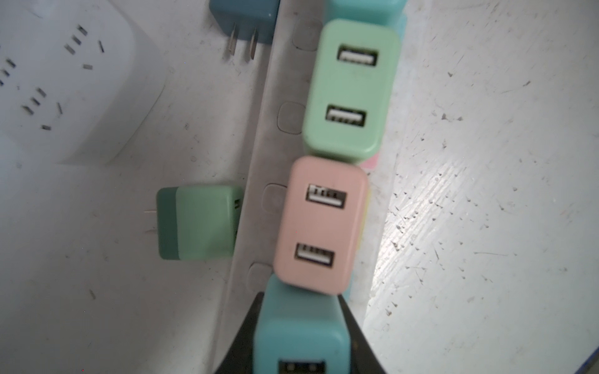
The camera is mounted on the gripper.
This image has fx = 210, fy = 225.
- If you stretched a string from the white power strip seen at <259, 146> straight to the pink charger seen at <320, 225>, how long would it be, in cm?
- The distance is about 6.2 cm.
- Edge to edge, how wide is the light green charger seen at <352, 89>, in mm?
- Probably around 25 mm.
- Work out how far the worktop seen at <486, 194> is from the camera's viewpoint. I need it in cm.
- 13.5 cm.
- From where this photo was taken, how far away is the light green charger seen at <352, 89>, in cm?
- Depth: 6.5 cm.
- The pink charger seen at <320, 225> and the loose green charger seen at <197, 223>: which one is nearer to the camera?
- That's the pink charger.
